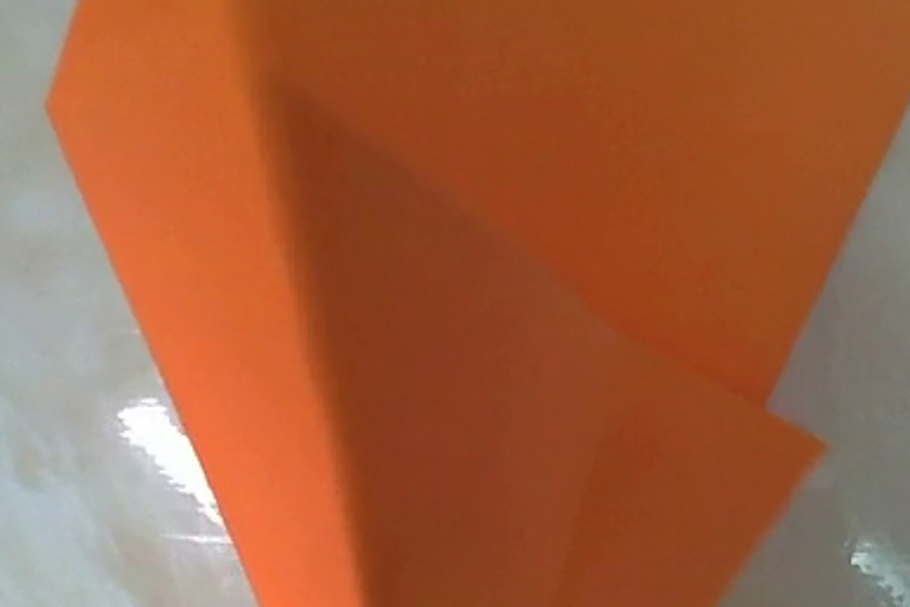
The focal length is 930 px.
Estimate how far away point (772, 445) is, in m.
0.106
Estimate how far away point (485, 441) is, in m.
0.108
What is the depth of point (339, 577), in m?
0.114
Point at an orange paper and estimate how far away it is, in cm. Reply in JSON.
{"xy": [476, 168], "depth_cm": 10.6}
